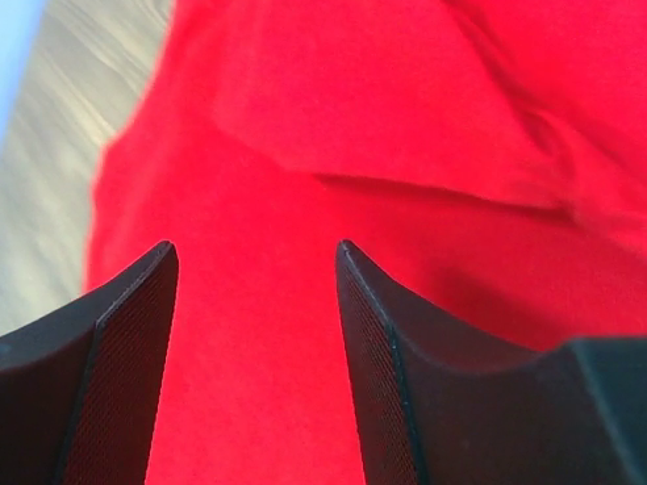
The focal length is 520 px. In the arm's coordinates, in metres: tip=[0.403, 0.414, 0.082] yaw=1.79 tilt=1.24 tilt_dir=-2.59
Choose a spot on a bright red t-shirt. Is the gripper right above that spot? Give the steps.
Bright red t-shirt: at (426, 65)
Spot straight below the gripper: (365, 264)
Offset right in the picture ~ 0.040 m
Offset up in the picture ~ 0.060 m
Picture right, in the arm's axes = (cos(yaw), sin(yaw)) = (cos(1.79), sin(1.79)) = (-0.217, 0.976)
Picture up, in the arm's axes = (-sin(yaw), cos(yaw)) = (-0.976, -0.217)
Move = offset right * picture right + offset up * picture up = 0.040 * (-0.217, 0.976) + 0.060 * (-0.976, -0.217) = (-0.067, 0.026) m
New position = tip + move = (0.403, 0.414) + (-0.067, 0.026) = (0.336, 0.440) m
Length of the move = sqrt((-0.067)**2 + 0.026**2) = 0.072 m
Lined up (within 0.02 m)? 0.072 >= 0.02, so no
